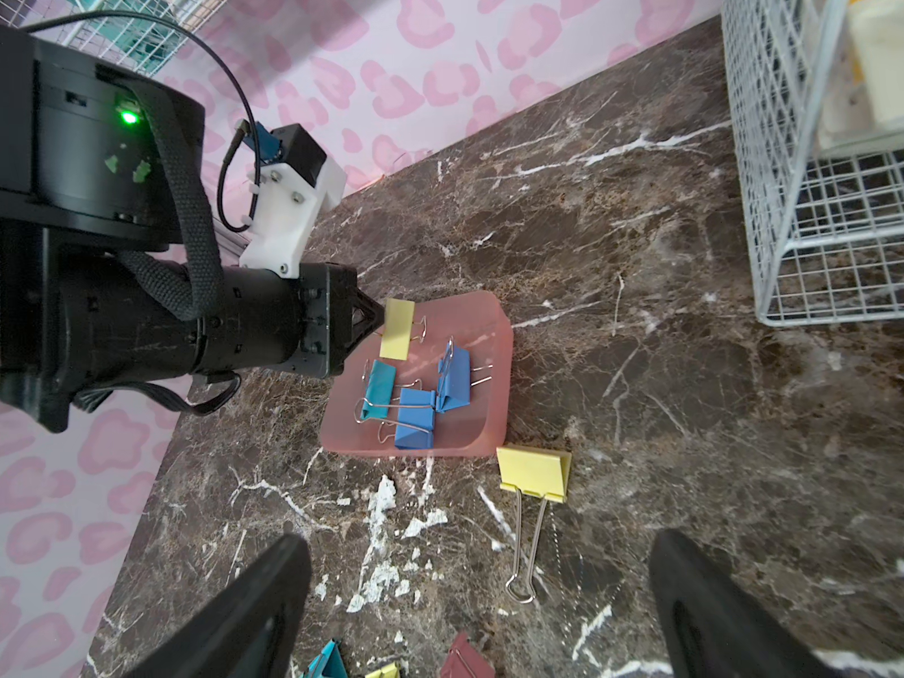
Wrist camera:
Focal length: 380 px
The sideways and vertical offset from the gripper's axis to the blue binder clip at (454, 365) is 2 cm left and 9 cm down.
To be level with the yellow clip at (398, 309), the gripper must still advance 26 cm.
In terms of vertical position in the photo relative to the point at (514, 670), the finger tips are further up.
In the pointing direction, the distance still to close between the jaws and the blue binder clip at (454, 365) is 24 cm.
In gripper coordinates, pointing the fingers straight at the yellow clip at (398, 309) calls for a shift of 7 cm left and 4 cm down.
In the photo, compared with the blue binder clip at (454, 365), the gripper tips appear lower.
